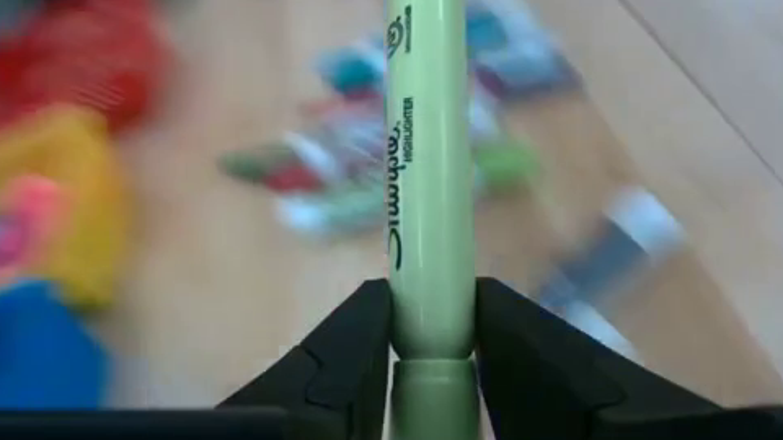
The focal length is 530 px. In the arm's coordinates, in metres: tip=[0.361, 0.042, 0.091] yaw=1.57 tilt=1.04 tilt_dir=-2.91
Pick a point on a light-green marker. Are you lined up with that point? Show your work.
Light-green marker: pixel (431, 160)
Where the gripper would land if it went straight down: (435, 305)
Offset right in the image: about 0.007 m
Offset up in the image: about 0.021 m
Image right, in the arm's axes = (cos(yaw), sin(yaw)) = (cos(1.57), sin(1.57)) = (0.001, 1.000)
Image up, in the arm's axes = (-sin(yaw), cos(yaw)) = (-1.000, 0.001)
Move = offset right * image right + offset up * image up = 0.007 * (0.001, 1.000) + 0.021 * (-1.000, 0.001) = (-0.021, 0.007) m
New position = tip + move = (0.361, 0.042) + (-0.021, 0.007) = (0.340, 0.049) m
Length of the move = sqrt((-0.021)^2 + 0.007^2) = 0.022 m
Lined up (within 0.02 m)? 0.022 >= 0.02, so no
